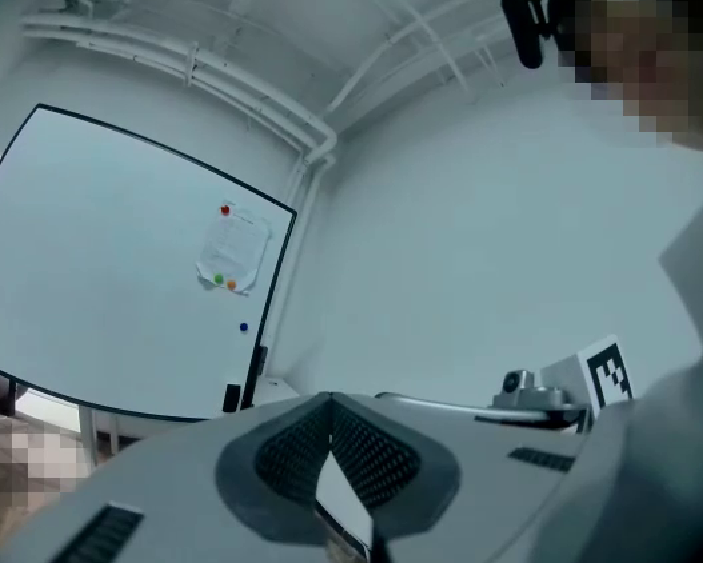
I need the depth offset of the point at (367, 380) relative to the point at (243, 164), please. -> About -12.8 inches.
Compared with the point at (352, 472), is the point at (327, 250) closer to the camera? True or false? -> False.
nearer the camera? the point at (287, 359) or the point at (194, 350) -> The point at (194, 350).
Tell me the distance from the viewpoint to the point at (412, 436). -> About 2.5 inches.
